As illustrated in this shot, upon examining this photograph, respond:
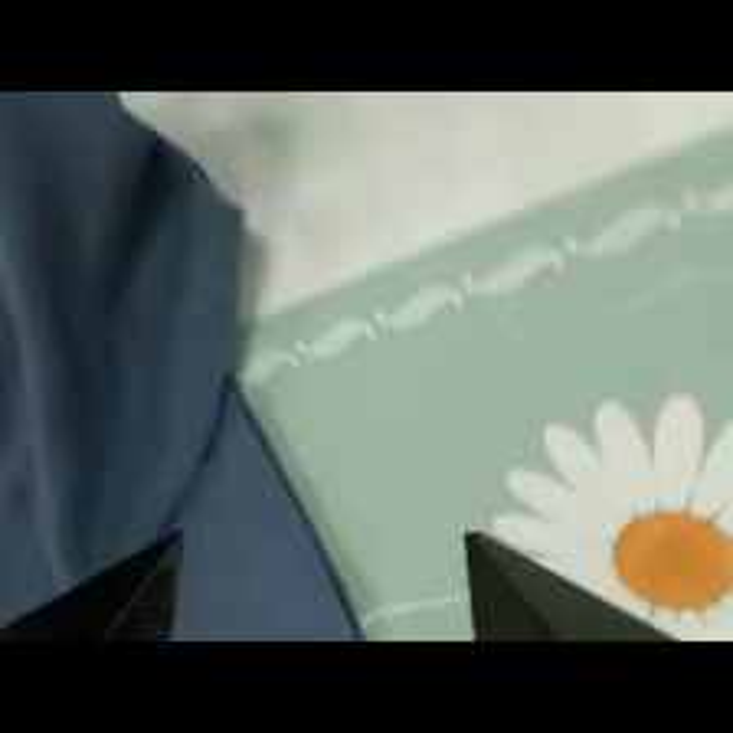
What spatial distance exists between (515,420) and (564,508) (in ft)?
0.125

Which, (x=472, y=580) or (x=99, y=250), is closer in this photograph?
(x=472, y=580)

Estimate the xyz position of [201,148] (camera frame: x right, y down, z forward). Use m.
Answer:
(-0.046, -0.102, 0.297)

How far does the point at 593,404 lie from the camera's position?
263 millimetres

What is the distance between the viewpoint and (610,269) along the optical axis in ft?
0.820

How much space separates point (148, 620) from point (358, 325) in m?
0.158

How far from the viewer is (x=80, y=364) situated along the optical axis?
1.129 ft

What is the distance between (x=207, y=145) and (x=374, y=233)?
7.7 cm

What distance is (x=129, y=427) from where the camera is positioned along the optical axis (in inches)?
13.92

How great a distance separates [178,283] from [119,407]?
0.232ft

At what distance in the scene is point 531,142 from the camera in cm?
24.9

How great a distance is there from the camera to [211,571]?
0.363 meters

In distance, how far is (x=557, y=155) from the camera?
0.247m

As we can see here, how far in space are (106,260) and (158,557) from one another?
19.0 centimetres

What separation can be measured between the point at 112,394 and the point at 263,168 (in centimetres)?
12.9

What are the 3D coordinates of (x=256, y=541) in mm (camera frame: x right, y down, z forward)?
(-28, 62, 346)

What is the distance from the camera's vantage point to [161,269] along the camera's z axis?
1.052 feet

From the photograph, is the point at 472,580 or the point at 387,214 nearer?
the point at 472,580

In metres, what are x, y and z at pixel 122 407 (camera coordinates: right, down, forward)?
(-0.092, 0.000, 0.351)

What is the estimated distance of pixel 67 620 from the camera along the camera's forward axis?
0.138m

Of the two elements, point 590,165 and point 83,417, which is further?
point 83,417
